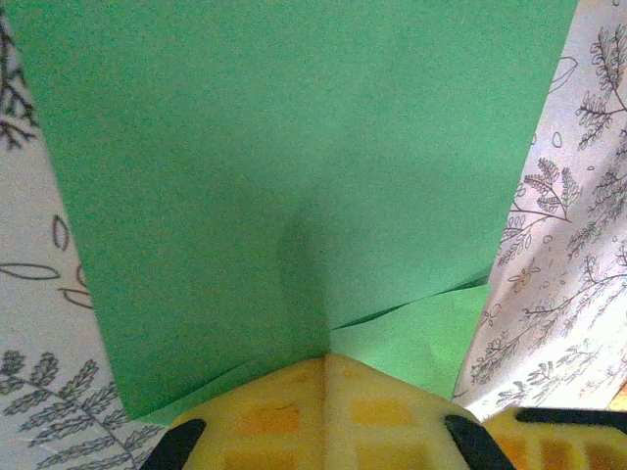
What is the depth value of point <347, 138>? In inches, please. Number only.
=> 2.8
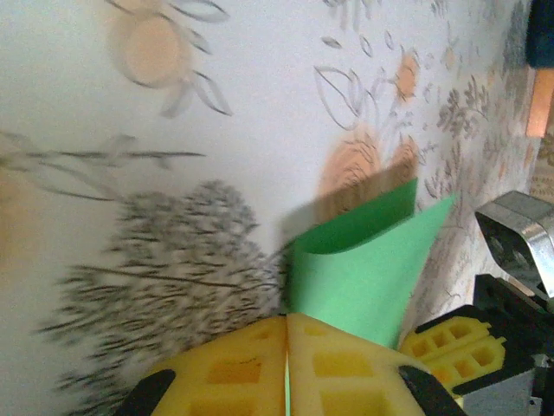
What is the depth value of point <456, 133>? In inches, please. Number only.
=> 7.6
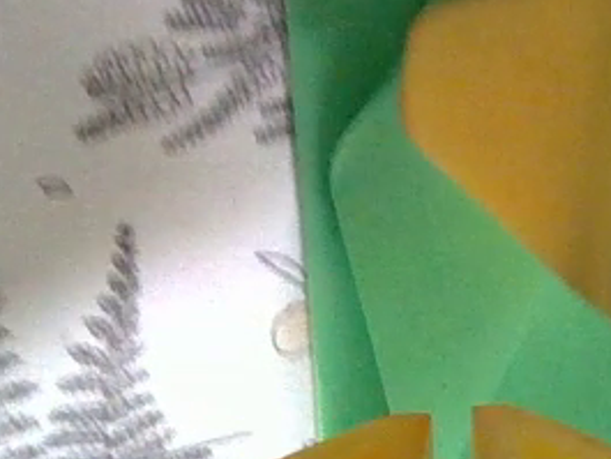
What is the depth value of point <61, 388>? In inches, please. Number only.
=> 4.6
